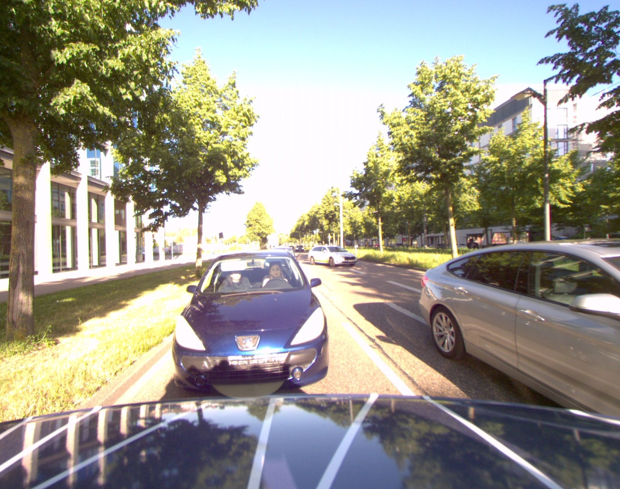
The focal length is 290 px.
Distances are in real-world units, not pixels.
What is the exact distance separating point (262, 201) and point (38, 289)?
4309 cm

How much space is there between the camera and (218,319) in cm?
319

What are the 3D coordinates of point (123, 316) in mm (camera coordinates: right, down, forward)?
(-4483, 1721, 6521)

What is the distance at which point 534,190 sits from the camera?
24.8 meters

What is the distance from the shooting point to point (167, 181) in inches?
450

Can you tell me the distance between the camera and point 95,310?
7334 mm

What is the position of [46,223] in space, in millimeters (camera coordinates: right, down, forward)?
(-16609, -1340, 16674)

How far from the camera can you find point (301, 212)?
7517 centimetres

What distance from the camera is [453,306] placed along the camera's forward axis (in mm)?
3775

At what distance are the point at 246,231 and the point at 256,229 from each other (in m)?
8.30

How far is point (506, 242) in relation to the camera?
47149 mm

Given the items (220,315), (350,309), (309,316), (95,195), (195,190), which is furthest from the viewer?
(95,195)

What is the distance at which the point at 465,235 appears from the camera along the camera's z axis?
75.1m

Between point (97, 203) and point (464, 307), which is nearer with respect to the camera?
point (464, 307)

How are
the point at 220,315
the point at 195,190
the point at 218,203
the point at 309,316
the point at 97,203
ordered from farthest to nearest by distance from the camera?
1. the point at 97,203
2. the point at 218,203
3. the point at 195,190
4. the point at 309,316
5. the point at 220,315

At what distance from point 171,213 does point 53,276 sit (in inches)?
363

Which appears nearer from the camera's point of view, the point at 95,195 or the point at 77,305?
the point at 77,305

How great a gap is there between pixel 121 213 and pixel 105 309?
26.5m

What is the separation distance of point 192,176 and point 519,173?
2849cm

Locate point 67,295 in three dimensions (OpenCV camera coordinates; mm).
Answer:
(-8847, 1844, 9708)

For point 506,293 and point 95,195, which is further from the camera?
point 95,195

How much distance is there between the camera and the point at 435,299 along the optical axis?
424cm

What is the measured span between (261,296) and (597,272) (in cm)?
374
